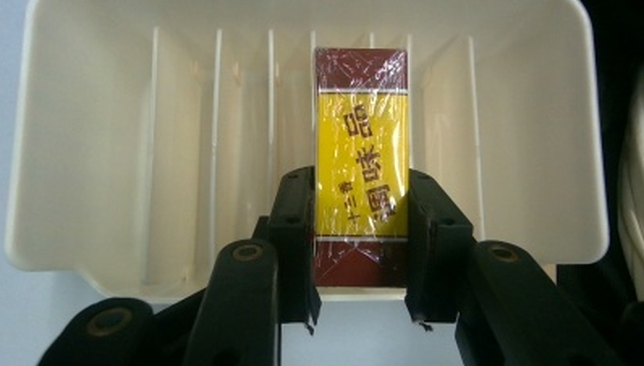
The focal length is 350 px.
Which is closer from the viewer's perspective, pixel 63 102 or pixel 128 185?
pixel 63 102

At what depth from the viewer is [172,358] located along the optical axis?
6.2 centimetres

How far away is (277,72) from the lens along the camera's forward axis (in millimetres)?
217

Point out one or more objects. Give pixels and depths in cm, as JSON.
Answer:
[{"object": "tray", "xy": [83, 138], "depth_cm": 16.3}]

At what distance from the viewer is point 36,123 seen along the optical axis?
13.8 cm

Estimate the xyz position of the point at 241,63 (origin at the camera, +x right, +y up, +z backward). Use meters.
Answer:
(-0.049, 0.072, -0.213)

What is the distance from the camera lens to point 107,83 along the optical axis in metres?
0.18

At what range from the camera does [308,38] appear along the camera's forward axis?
0.19 metres

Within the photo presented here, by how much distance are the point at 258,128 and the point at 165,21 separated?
7.9cm

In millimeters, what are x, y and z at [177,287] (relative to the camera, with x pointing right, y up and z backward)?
(-72, -52, -174)

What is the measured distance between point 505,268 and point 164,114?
0.16m

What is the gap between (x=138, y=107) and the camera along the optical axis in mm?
209

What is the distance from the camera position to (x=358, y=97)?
0.09 metres

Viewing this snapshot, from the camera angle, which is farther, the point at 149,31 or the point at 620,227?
the point at 620,227

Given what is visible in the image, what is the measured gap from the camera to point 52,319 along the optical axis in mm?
212

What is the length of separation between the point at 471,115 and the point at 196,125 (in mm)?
155

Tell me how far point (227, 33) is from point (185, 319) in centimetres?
15.6

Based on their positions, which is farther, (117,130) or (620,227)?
(620,227)
